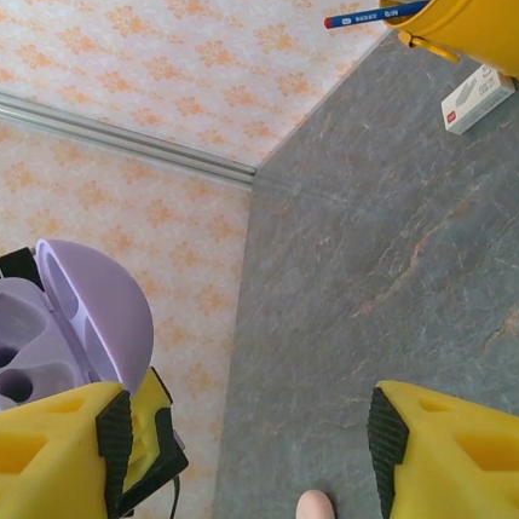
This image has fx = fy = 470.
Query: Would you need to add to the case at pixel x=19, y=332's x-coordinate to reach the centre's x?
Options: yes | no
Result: yes
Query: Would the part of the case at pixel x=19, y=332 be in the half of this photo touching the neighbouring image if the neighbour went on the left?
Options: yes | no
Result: yes
